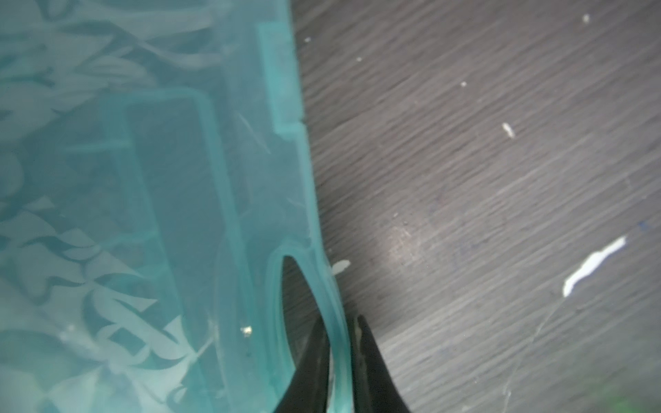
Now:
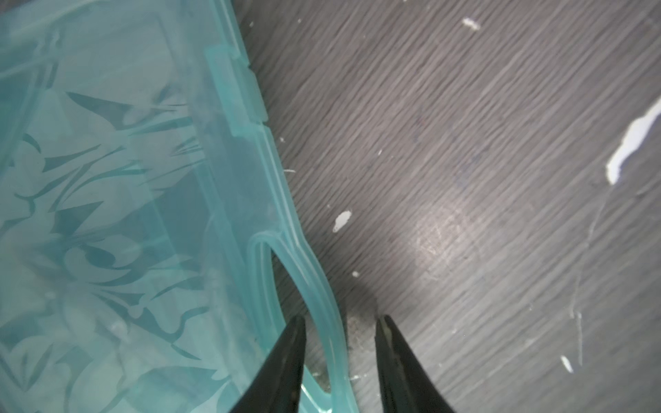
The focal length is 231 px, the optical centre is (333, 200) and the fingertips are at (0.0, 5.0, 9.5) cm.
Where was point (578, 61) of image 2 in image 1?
[573, 193]
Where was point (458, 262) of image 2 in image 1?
[431, 330]
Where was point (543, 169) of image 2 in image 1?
[521, 271]
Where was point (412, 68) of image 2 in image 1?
[449, 149]
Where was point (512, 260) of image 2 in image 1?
[475, 339]
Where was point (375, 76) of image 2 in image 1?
[414, 143]
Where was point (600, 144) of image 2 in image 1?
[567, 263]
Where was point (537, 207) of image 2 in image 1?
[507, 300]
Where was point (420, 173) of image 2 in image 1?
[424, 245]
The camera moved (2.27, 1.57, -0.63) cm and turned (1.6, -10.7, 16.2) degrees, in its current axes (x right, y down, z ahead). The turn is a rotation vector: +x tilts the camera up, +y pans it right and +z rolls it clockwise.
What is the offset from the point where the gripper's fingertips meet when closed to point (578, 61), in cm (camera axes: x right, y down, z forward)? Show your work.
Match in image 1: (573, 193)
Lens distortion: small
Corrected for the turn = (573, 193) rotated by (-1.6, 10.7, -16.2) degrees = (669, 108)
Disparity in x = 669 − 578 = 91 px
Pixels from centre = 669 − 333 = 336 px
Depth = (focal length × move right − pixels from centre × move ahead) ÷ disparity = (231 × 2.27 − 336 × (-0.63)) ÷ 91 = (524.37 − (-211.68)) ÷ 91 = 736.05 ÷ 91 = 8.1 cm
Right of the camera ≈ 8.6 cm
Down from the camera ≈ -4.6 cm
Offset = (right, down, depth) − fingertips = (8.6, -4.6, 8.1) − (0.0, 5.0, 9.5) = (8.6, -9.6, -1.4) cm
Between the fingers? no
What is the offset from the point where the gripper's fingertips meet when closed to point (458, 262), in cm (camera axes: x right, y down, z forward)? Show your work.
Match in image 1: (431, 330)
Lens distortion: small
Corrected for the turn = (431, 330) rotated by (-1.6, 10.7, -16.2) degrees = (529, 311)
Disparity in x = 529 − 458 = 71 px
Pixels from centre = 529 − 333 = 196 px
Depth = (focal length × move right − pixels from centre × move ahead) ÷ disparity = (231 × 2.27 − 196 × (-0.63)) ÷ 71 = (524.37 − (-123.48)) ÷ 71 = 647.85 ÷ 71 = 9.1 cm
Right of the camera = (x − centre x) × depth ÷ focal length = (458 − 333) × 9.1 ÷ 231 = 4.9 cm
Down from the camera = (y − centre y) × depth ÷ focal length = (262 − 200) × 9.1 ÷ 231 = 2.4 cm
Offset = (right, down, depth) − fingertips = (4.9, 2.4, 9.1) − (0.0, 5.0, 9.5) = (4.9, -2.6, -0.4) cm
Between the fingers? no
